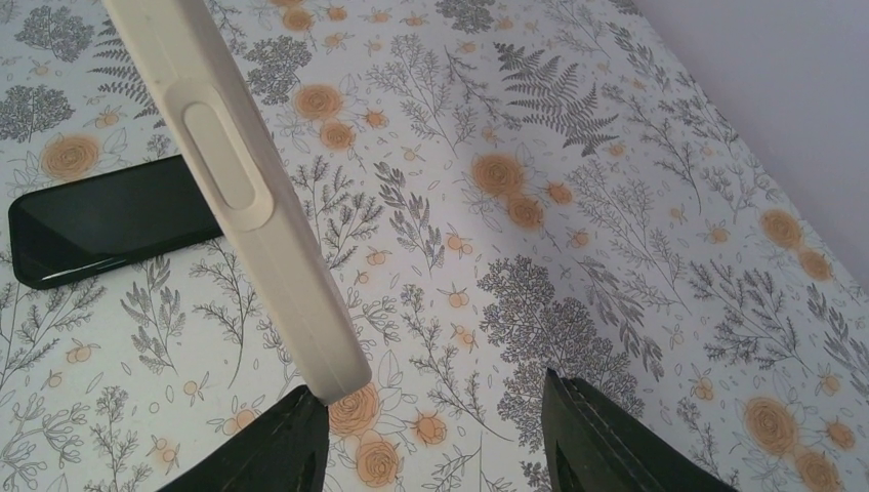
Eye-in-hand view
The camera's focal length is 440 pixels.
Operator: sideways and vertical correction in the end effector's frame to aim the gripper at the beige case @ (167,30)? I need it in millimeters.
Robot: It's 46 mm to the left and 73 mm up in the gripper's frame.
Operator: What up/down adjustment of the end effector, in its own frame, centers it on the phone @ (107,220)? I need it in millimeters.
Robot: The TCP, moving up or down in the gripper's own frame to center on the phone @ (107,220), needs to go 43 mm down.
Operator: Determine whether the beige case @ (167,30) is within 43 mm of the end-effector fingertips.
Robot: no
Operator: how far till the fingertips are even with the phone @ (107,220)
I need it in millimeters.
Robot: 212 mm.
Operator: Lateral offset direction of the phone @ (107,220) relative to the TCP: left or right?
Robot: Confirmed: left.
